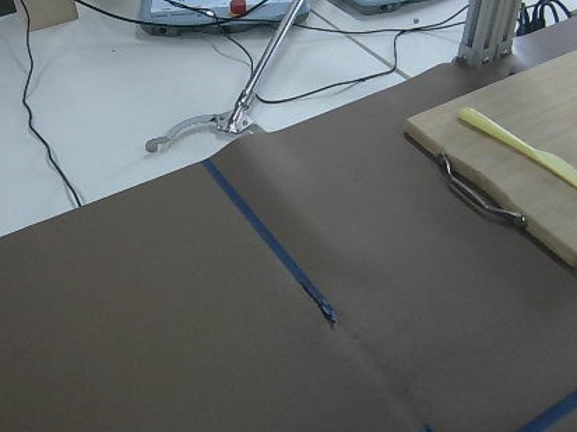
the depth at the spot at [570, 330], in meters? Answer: That's 0.550 meters.
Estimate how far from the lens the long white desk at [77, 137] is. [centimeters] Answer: 90.7 centimeters.
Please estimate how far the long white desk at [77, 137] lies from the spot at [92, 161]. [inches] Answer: Straight line: 2.4 inches.
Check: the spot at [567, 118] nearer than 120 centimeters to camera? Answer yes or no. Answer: Yes
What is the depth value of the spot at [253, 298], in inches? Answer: Somewhere near 22.4 inches.
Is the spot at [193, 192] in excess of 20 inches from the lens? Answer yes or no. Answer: Yes
